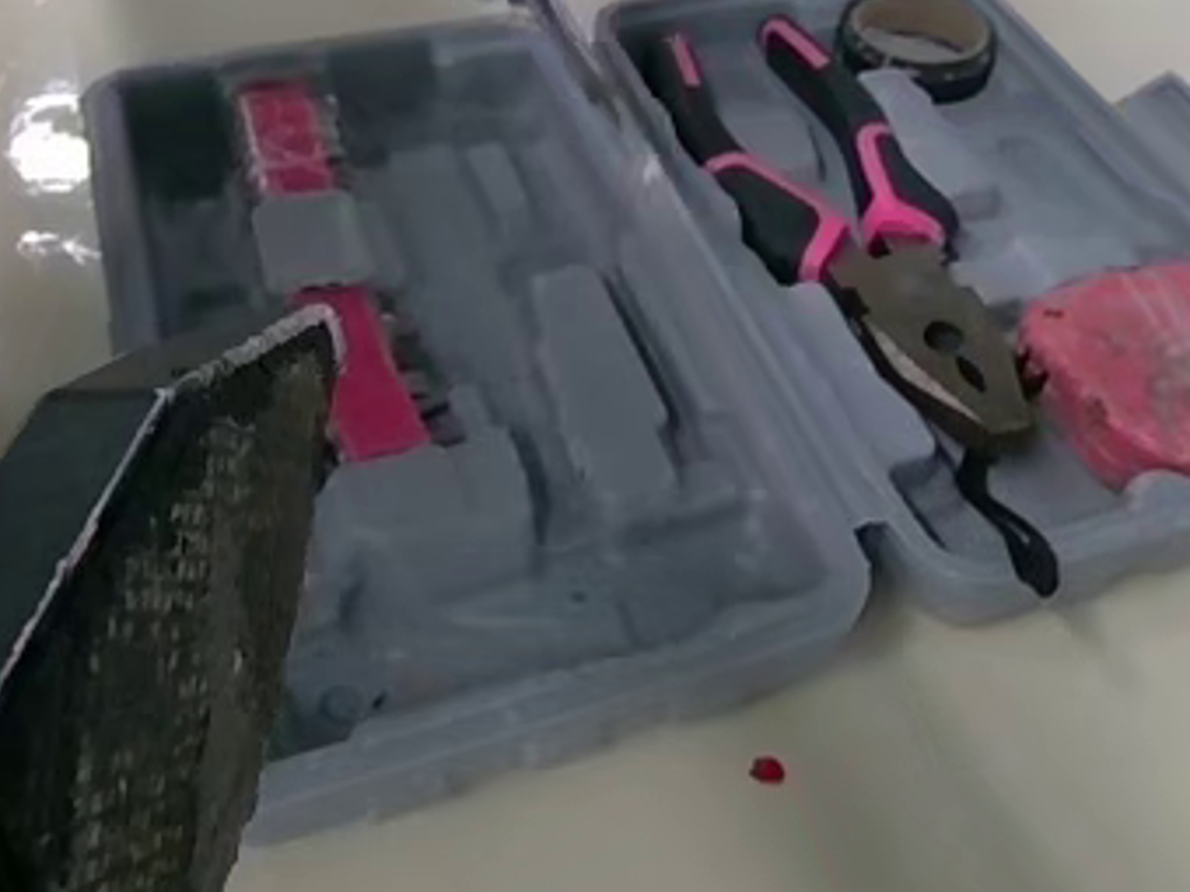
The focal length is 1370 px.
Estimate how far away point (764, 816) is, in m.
0.223
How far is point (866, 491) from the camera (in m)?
0.254
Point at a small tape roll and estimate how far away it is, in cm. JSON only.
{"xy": [929, 36], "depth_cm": 37.6}
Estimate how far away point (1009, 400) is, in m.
0.271
